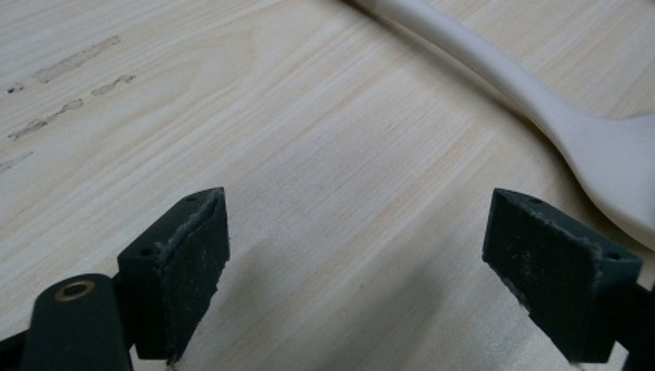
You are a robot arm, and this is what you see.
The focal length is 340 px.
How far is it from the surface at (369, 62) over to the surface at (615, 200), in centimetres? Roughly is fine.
12 cm
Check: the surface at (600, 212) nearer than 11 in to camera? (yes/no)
yes
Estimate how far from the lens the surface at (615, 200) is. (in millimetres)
127 mm
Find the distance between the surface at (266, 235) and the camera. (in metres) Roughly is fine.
0.12 m
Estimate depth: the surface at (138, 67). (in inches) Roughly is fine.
6 in
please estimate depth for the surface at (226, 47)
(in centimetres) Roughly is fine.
16 cm
